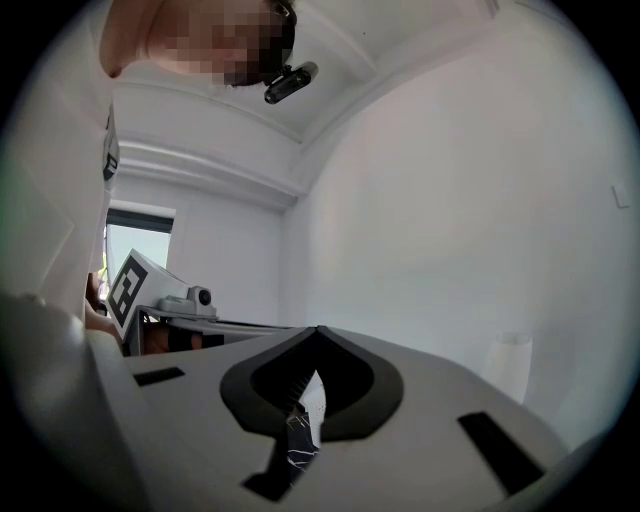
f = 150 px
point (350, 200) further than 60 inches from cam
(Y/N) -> N
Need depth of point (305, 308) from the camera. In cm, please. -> 115.0 centimeters
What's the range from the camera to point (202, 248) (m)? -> 1.110 meters
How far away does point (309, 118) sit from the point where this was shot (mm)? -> 1639 millimeters
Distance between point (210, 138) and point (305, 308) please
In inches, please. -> 77.0 inches
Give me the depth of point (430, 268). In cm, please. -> 54.4 centimeters
